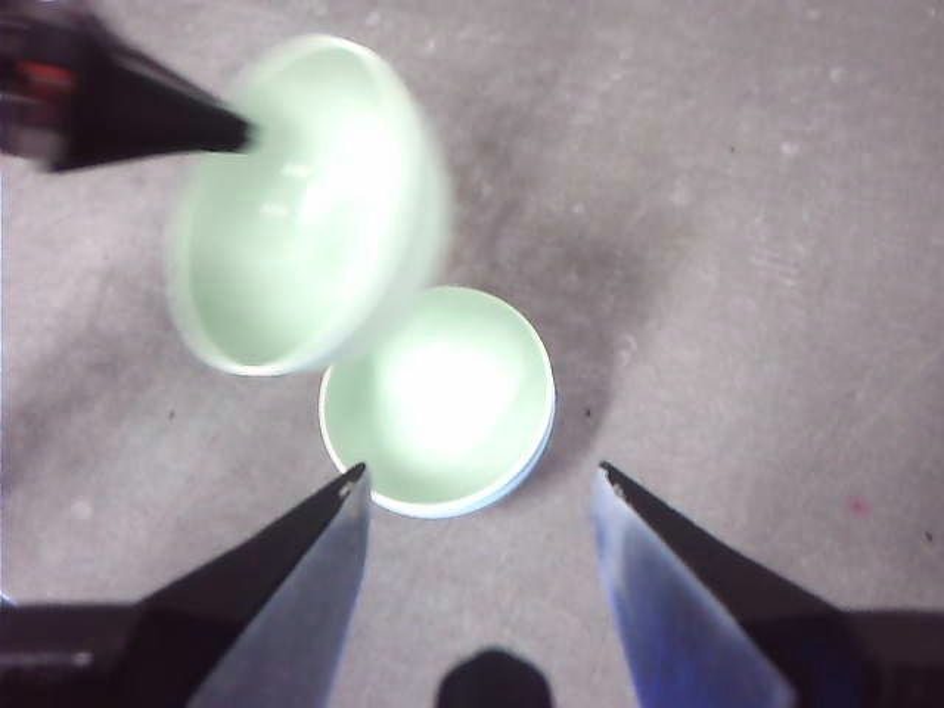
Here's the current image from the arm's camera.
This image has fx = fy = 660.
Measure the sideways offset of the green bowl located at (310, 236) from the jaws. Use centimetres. Left: 8.8 cm
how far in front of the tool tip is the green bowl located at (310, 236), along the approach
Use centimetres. 22.4 cm
